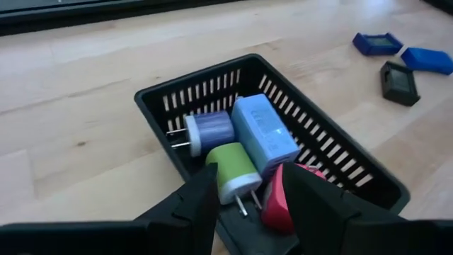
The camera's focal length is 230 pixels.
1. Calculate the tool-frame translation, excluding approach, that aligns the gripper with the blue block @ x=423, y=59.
right: 26.4 centimetres; up: 3.9 centimetres
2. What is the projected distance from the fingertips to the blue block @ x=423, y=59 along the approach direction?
23.8 centimetres
